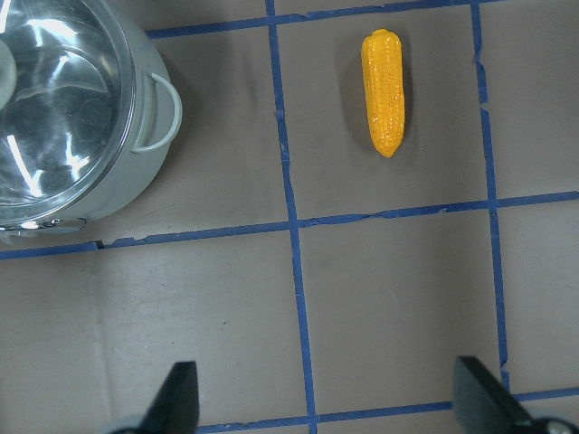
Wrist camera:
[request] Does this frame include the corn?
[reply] yep
